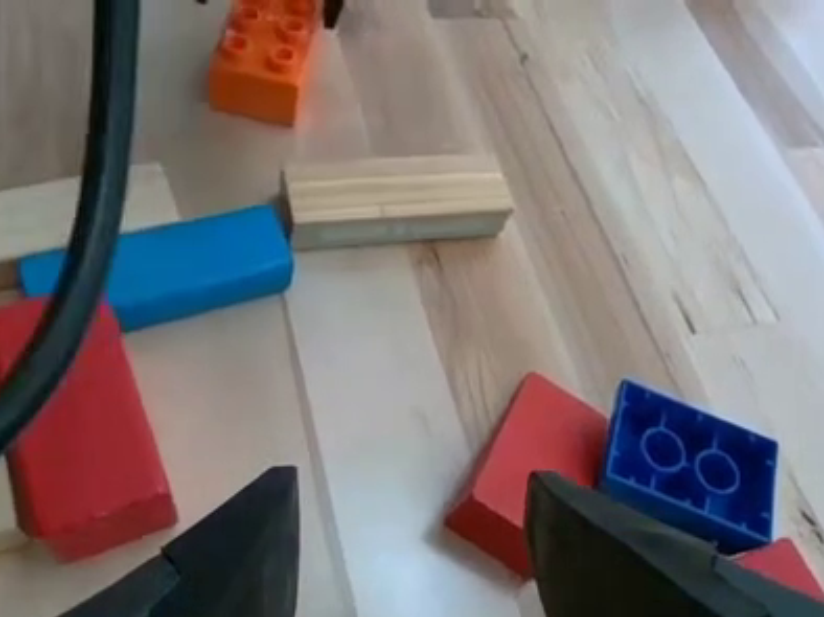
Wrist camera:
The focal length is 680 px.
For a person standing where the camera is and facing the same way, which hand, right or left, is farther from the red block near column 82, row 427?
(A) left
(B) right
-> (B)
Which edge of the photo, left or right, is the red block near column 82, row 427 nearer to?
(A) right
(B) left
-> (B)
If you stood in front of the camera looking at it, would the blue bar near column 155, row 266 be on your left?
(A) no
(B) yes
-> (A)
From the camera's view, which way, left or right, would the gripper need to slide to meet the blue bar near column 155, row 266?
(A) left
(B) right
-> (A)
